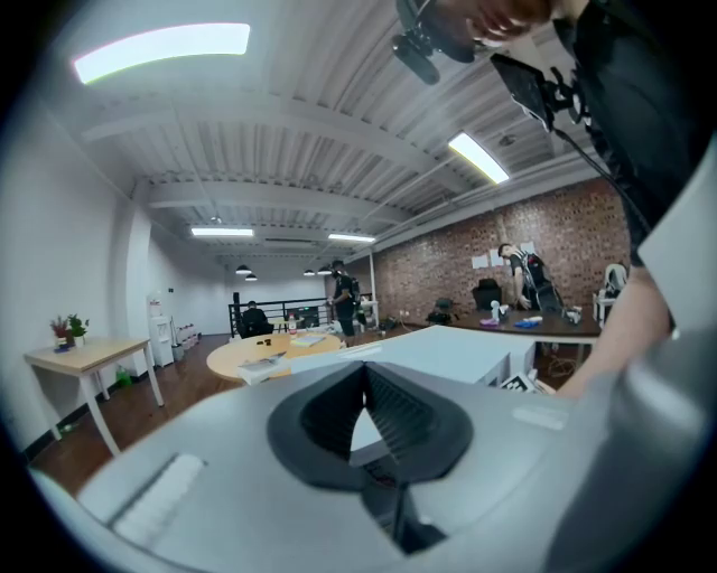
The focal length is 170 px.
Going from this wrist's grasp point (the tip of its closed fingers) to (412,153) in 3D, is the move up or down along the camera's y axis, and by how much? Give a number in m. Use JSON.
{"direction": "up", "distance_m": 1.605}

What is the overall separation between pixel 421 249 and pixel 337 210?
2107 mm

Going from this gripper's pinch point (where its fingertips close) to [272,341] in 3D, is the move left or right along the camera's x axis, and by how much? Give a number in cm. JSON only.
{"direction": "left", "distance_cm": 73.4}

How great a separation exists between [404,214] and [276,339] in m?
3.531

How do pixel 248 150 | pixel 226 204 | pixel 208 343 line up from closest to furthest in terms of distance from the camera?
pixel 248 150, pixel 226 204, pixel 208 343

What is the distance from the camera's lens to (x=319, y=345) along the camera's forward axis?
3.843 feet

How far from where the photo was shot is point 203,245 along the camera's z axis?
3599mm

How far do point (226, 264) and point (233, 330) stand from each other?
6.364ft

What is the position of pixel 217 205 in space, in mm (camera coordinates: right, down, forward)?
(-2616, -1372, 2445)

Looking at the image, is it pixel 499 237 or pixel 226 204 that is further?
pixel 499 237

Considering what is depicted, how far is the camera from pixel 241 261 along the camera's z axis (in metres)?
4.351

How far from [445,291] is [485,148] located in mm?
2691

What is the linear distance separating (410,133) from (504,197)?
192.9 centimetres

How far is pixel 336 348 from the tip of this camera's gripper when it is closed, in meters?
1.086

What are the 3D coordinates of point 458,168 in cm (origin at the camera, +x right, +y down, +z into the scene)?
(155.1, -174.7, 216.0)

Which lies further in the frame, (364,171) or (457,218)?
(457,218)

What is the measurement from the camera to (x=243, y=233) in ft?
8.708

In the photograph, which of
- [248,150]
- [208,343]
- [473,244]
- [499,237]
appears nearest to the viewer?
[248,150]

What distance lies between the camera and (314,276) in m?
5.028

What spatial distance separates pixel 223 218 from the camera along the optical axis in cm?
293.3

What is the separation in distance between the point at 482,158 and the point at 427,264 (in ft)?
8.499

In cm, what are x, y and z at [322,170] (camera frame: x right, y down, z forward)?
(-54.5, -158.1, 218.5)

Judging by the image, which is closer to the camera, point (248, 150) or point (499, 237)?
point (248, 150)

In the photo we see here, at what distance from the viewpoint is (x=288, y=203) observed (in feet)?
7.945

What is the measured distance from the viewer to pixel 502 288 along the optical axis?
7.682ft

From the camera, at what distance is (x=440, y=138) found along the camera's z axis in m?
1.616

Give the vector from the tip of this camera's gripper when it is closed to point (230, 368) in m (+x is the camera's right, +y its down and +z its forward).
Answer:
(-0.719, 0.439, 0.626)
